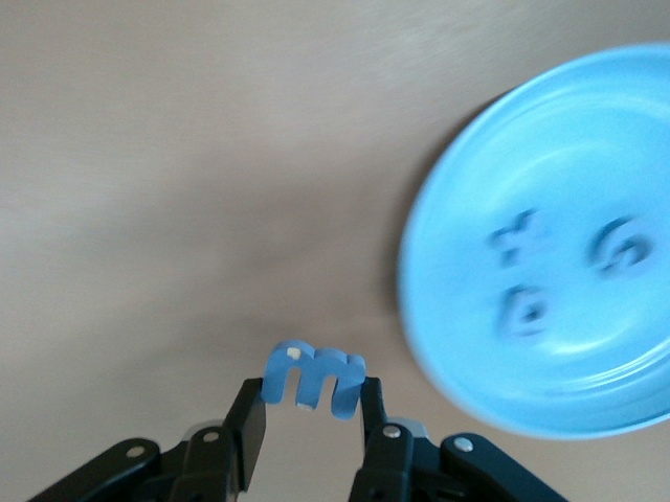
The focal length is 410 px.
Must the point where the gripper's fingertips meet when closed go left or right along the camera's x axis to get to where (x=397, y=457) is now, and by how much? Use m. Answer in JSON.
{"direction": "right", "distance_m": 0.026}

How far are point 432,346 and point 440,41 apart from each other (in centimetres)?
14.9

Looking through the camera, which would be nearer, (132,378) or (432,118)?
(432,118)

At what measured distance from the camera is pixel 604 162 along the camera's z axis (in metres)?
0.200

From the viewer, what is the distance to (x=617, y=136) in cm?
19.5

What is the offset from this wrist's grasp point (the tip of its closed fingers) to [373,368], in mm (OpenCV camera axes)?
(32, 8, 74)

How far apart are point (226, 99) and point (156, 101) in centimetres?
3.4

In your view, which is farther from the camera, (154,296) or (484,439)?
(154,296)

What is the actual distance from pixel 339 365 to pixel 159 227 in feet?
0.425

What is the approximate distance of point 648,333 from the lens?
8.77 inches

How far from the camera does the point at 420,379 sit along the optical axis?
239 millimetres

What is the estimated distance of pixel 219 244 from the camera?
0.710 feet

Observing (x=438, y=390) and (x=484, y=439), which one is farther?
(x=438, y=390)

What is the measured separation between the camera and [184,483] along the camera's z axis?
0.292 feet

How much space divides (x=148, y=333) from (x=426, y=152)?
7.22 inches

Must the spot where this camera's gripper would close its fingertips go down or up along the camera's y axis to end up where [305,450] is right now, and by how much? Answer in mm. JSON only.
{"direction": "down", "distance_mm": 65}

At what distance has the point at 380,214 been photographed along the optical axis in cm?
21.2

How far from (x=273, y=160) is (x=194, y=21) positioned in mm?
72

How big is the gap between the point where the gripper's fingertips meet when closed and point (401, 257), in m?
0.091

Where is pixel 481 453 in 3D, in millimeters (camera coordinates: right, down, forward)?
(37, 52, 104)

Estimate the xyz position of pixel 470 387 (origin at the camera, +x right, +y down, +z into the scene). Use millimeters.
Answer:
(72, 73, 219)

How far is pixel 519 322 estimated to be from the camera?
0.721 ft

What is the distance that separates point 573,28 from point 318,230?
15.4 cm

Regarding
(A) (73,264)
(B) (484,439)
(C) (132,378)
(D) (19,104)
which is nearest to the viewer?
(B) (484,439)

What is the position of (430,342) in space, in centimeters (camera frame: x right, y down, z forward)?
(4.8, 4.6, 20.9)

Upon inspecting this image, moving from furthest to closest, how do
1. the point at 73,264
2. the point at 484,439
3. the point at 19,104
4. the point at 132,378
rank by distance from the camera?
1. the point at 132,378
2. the point at 73,264
3. the point at 19,104
4. the point at 484,439

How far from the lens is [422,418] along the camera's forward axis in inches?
9.72
